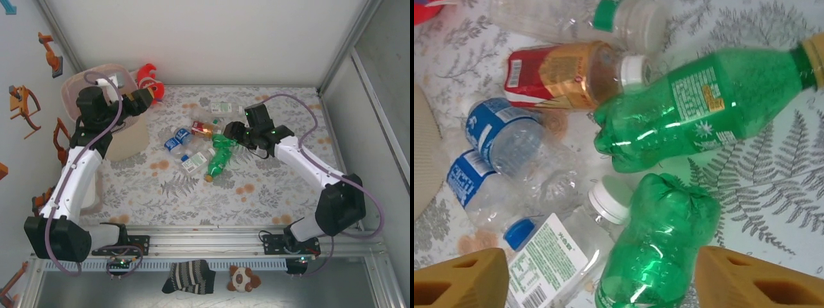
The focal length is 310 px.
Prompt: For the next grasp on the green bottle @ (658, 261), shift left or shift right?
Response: Right.

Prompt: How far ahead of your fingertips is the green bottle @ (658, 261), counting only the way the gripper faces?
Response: 79 mm.

